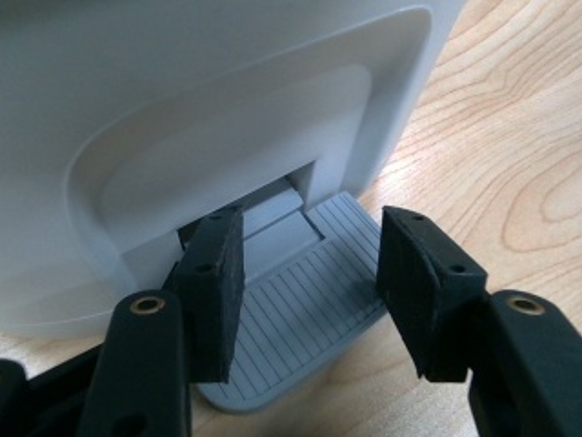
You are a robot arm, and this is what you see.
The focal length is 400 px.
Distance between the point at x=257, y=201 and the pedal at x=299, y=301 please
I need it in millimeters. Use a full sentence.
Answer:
Between the point at x=257, y=201 and the pedal at x=299, y=301, the distance is 31 millimeters.
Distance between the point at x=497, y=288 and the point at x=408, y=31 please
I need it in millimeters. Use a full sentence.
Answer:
Between the point at x=497, y=288 and the point at x=408, y=31, the distance is 85 millimeters.
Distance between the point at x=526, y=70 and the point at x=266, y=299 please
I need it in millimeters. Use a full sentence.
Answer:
Between the point at x=526, y=70 and the point at x=266, y=299, the distance is 178 millimeters.
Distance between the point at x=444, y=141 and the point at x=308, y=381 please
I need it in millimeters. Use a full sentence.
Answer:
Between the point at x=444, y=141 and the point at x=308, y=381, the distance is 109 millimeters.
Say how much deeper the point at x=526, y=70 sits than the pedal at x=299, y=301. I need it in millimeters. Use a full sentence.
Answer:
Behind the pedal at x=299, y=301, at a greater camera distance, sits the point at x=526, y=70, by 97 millimeters.
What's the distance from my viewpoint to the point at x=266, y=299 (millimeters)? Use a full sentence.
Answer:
In camera coordinates, the point at x=266, y=299 has a depth of 95 millimeters.
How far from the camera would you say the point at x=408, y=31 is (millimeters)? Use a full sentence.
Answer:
In camera coordinates, the point at x=408, y=31 has a depth of 78 millimeters.
